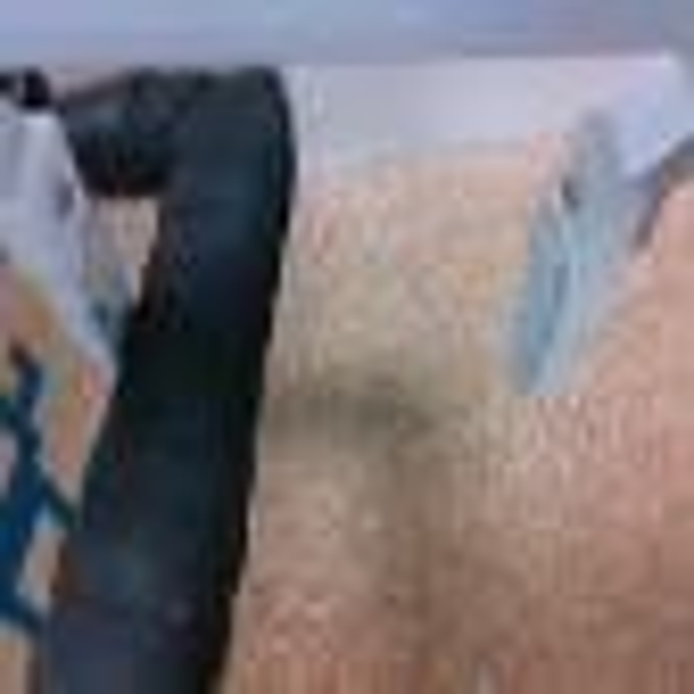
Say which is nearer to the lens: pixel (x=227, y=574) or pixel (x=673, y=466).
pixel (x=227, y=574)
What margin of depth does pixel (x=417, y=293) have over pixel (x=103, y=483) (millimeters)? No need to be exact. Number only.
201
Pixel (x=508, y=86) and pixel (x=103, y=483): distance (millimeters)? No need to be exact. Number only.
297
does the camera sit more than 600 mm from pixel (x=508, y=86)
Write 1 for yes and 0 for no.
0
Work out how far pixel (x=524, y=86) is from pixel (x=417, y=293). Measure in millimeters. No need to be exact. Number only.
112
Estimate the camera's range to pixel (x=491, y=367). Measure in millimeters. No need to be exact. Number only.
347
